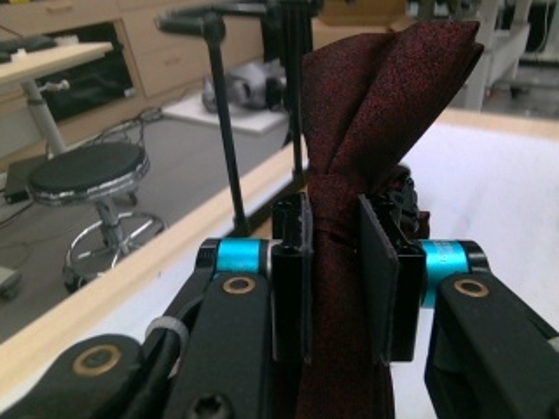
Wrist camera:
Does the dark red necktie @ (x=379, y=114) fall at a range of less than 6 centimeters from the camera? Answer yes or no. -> no
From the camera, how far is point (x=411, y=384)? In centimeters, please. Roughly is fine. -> 21 centimeters
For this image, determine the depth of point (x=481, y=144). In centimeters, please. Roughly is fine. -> 45 centimeters
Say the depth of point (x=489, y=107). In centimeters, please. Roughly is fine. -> 205 centimeters
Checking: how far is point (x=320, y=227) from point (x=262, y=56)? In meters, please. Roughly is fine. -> 3.69 meters
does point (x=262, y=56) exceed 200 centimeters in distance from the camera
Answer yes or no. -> yes
